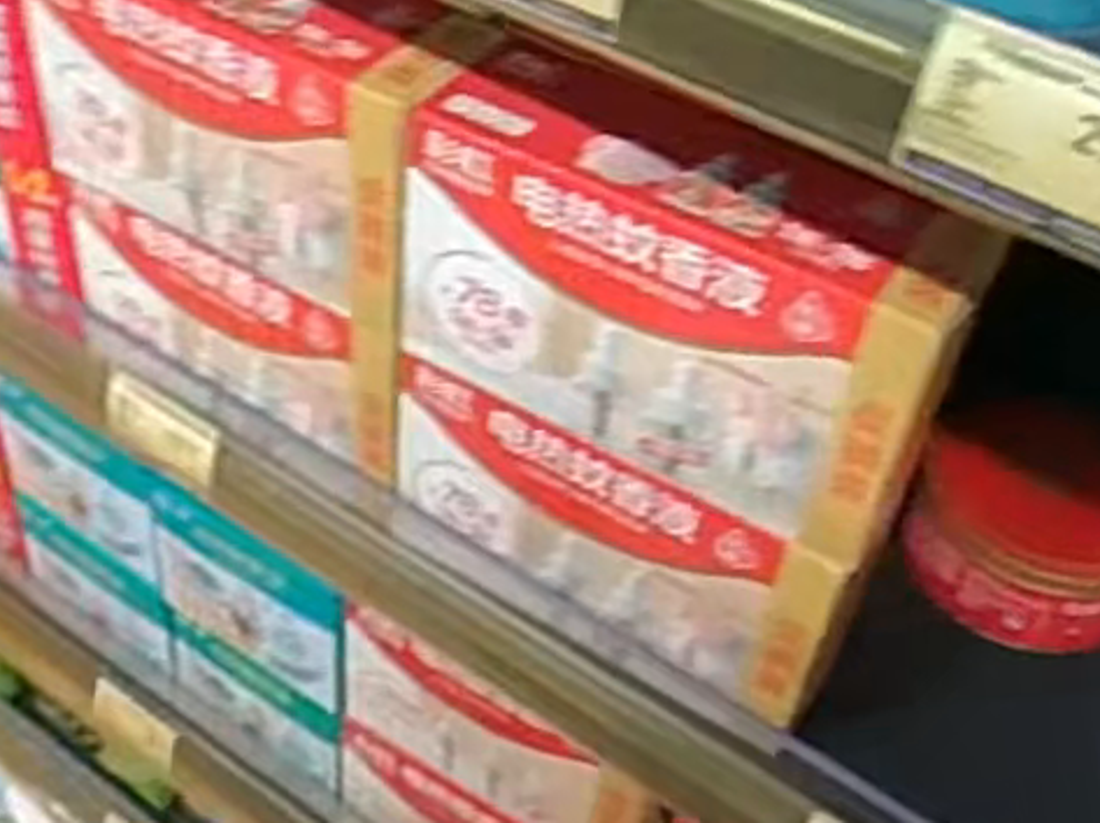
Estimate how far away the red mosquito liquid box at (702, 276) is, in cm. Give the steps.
Opposite edges: (409, 165), (938, 397)
Physical size ≈ 19.2 cm
Size in pixels = √((938 − 409)² + (397 − 165)²) = 578 px
Focal length ≈ 1430 px
Depth = focal length × physical size / size in pixels = 1430 × 19.2 / 578 = 47.5 cm
